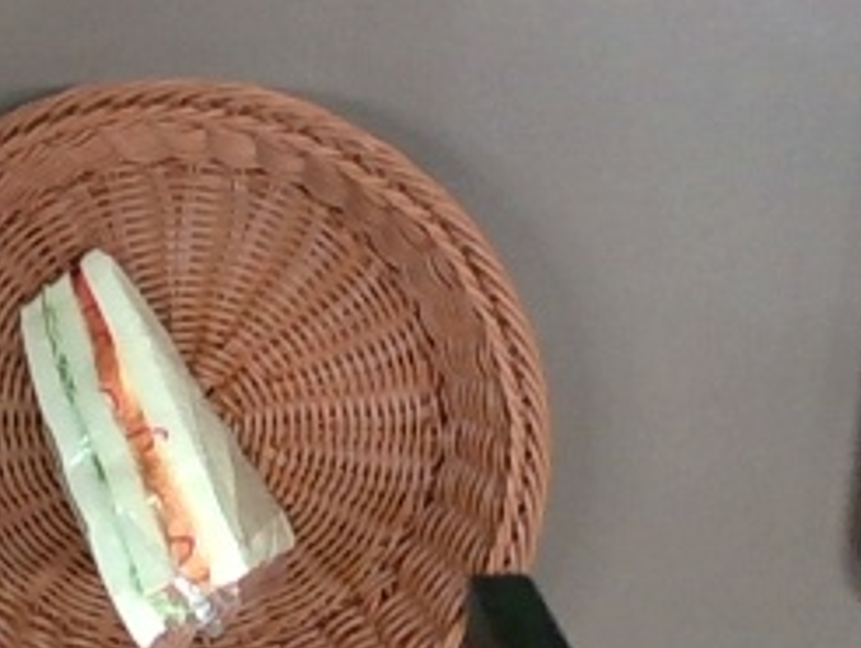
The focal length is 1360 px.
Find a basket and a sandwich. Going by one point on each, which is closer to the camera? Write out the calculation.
Basket: pixel (334, 302), depth ≈ 56.2 cm
Sandwich: pixel (187, 530), depth ≈ 47.2 cm
Depths: 47.2 < 56.2
Answer: sandwich
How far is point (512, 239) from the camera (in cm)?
57.3
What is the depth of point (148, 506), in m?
0.48
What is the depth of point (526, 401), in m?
0.53
